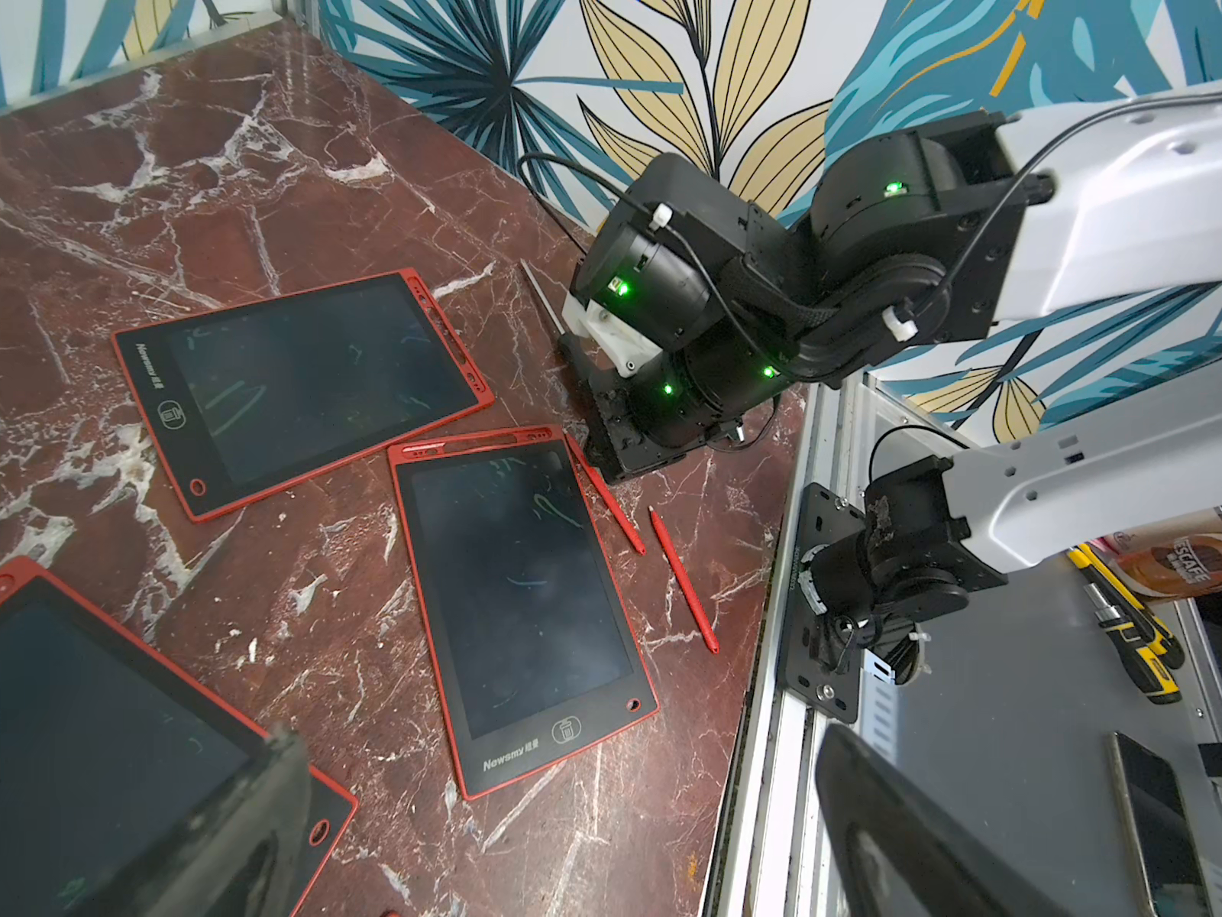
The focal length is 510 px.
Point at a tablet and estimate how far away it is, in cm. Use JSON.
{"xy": [280, 387], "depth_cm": 37.0}
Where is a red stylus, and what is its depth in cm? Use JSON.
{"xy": [712, 644], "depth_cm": 40.2}
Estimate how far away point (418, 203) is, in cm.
50.8
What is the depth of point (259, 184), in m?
0.45
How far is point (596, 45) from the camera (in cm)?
52.2
